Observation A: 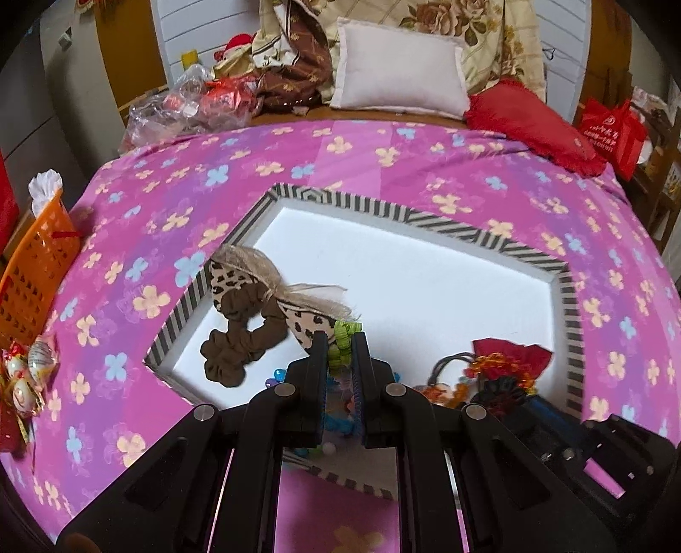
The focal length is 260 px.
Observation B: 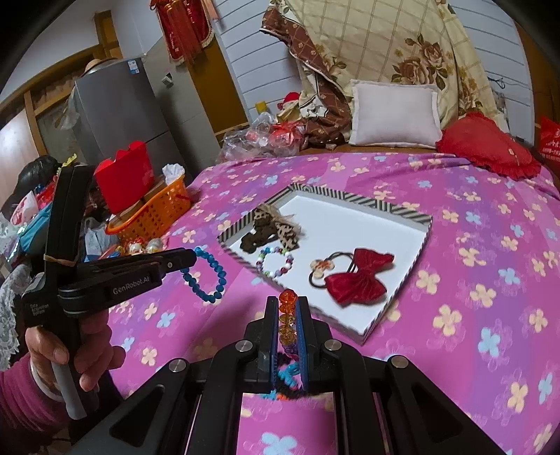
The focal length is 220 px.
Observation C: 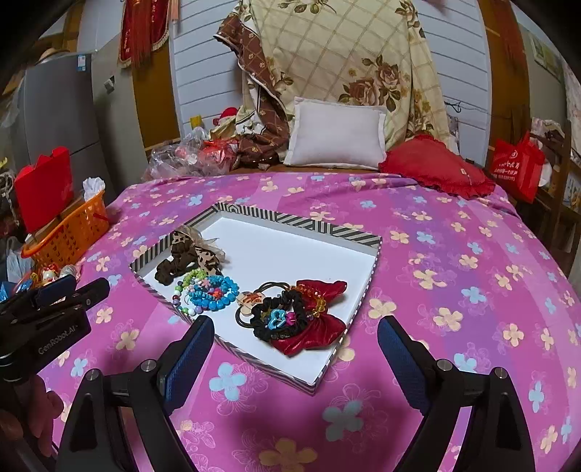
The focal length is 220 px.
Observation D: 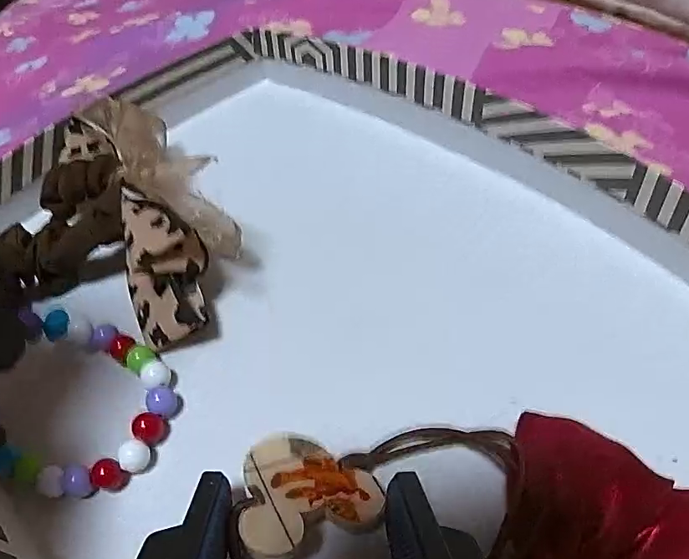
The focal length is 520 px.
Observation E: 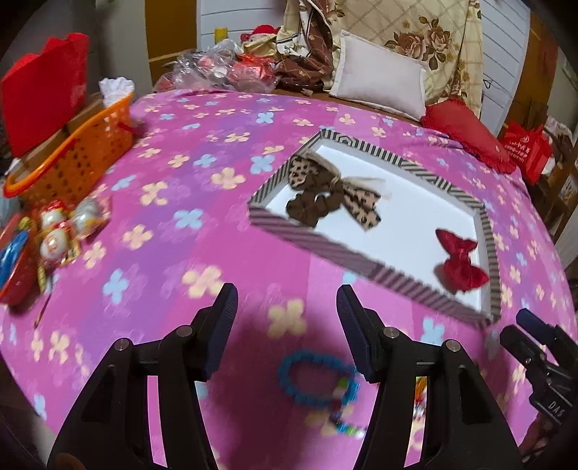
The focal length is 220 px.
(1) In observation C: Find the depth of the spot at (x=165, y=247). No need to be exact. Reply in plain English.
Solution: The distance between the lens and the spot at (x=165, y=247) is 349 millimetres.
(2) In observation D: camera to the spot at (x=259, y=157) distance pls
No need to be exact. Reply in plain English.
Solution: The camera is separated from the spot at (x=259, y=157) by 234 millimetres.
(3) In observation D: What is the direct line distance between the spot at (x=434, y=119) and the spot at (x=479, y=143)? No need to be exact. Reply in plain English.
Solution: The estimated distance from the spot at (x=479, y=143) to the spot at (x=434, y=119) is 24 millimetres.
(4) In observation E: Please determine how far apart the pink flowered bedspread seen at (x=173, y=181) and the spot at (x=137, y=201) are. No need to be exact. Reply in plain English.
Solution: The actual distance between the pink flowered bedspread seen at (x=173, y=181) and the spot at (x=137, y=201) is close to 62 millimetres.
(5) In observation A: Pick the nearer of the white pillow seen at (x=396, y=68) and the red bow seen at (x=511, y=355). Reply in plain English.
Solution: Of the red bow seen at (x=511, y=355) and the white pillow seen at (x=396, y=68), the one nearer the lens is the red bow.
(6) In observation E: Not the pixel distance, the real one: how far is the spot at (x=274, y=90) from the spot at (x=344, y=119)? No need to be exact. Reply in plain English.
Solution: Straight-line distance, the spot at (x=274, y=90) to the spot at (x=344, y=119): 408 millimetres.
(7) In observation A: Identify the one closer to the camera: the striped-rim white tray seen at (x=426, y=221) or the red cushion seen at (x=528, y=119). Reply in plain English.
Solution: Measured from the camera, the closer of the striped-rim white tray seen at (x=426, y=221) and the red cushion seen at (x=528, y=119) is the striped-rim white tray.
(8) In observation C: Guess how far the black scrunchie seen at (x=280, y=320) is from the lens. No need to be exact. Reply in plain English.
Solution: Relative to the camera, the black scrunchie seen at (x=280, y=320) sits at a depth of 225 millimetres.
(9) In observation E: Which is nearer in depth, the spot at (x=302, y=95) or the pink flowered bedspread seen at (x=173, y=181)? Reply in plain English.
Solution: Between the pink flowered bedspread seen at (x=173, y=181) and the spot at (x=302, y=95), the nearer to the camera turns out to be the pink flowered bedspread seen at (x=173, y=181).
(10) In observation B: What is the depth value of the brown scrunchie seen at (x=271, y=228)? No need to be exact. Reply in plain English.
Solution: The brown scrunchie seen at (x=271, y=228) is at a depth of 403 millimetres.
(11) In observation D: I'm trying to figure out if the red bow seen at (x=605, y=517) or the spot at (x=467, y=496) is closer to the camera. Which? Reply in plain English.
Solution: Comparing how far the red bow seen at (x=605, y=517) and the spot at (x=467, y=496) are from the camera, the nearer is the red bow seen at (x=605, y=517).
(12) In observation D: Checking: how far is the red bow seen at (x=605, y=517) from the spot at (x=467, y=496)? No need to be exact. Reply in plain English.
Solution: Going straight from the red bow seen at (x=605, y=517) to the spot at (x=467, y=496) covers 37 millimetres.
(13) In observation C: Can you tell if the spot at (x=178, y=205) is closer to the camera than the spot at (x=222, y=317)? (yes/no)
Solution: No.
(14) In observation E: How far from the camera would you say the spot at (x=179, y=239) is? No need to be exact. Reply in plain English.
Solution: The camera's distance to the spot at (x=179, y=239) comes out to 239 millimetres.
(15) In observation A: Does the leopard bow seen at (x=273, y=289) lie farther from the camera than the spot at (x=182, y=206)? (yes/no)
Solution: No.
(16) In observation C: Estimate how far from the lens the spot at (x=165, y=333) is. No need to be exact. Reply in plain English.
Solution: From the lens, the spot at (x=165, y=333) is about 238 millimetres away.
